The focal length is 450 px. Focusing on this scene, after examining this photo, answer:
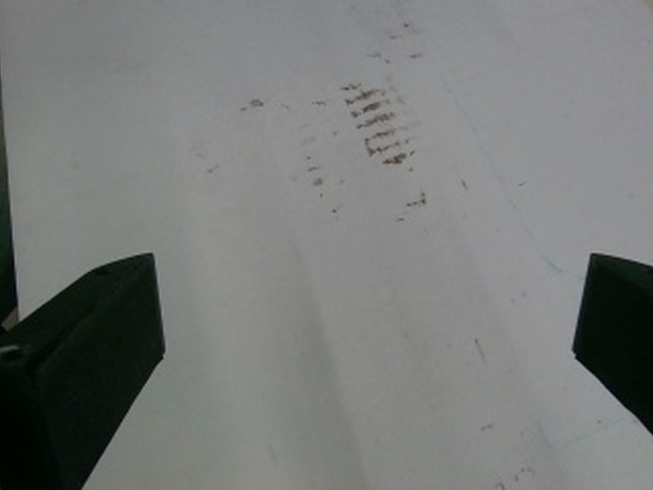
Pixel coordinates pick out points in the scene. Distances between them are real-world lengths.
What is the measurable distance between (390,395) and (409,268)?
73mm

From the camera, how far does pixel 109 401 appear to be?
7.5 cm

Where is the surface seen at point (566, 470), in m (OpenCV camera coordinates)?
(0.123, 0.116, 0.226)

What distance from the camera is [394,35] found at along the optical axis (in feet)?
1.105

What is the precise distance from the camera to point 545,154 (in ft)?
0.991

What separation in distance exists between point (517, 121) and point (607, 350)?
0.855 feet

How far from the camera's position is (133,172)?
28.0 centimetres

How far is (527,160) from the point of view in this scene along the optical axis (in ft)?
0.981

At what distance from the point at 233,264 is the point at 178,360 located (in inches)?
2.39

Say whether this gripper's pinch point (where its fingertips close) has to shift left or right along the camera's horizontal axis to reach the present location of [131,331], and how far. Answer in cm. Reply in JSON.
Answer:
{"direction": "left", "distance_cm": 4.5}

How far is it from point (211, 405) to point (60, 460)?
17.7 centimetres

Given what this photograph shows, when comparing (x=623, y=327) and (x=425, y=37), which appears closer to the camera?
(x=623, y=327)

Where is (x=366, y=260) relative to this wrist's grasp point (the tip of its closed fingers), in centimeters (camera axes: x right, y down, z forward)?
(1.5, 0.3, 15.3)

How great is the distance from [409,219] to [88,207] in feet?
0.644

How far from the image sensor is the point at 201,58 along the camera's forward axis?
319mm

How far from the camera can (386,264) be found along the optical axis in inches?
10.42

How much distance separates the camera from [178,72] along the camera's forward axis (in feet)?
1.025

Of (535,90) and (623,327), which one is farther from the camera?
(535,90)

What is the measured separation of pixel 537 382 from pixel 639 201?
0.485 feet

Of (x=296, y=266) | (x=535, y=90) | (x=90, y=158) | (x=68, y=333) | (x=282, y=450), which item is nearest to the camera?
(x=68, y=333)

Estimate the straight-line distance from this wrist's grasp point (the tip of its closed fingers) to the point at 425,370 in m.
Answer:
0.150

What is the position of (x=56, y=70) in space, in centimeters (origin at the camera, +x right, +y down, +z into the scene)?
(-18.9, -12.2, 30.8)

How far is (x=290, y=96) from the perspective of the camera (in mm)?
309

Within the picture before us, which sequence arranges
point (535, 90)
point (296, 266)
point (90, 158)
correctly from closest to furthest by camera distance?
1. point (296, 266)
2. point (90, 158)
3. point (535, 90)

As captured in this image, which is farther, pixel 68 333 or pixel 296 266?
pixel 296 266

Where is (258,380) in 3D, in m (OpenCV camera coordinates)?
(-0.036, 0.072, 0.236)

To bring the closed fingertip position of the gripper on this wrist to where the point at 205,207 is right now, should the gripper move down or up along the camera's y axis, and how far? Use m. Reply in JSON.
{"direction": "up", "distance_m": 0.030}
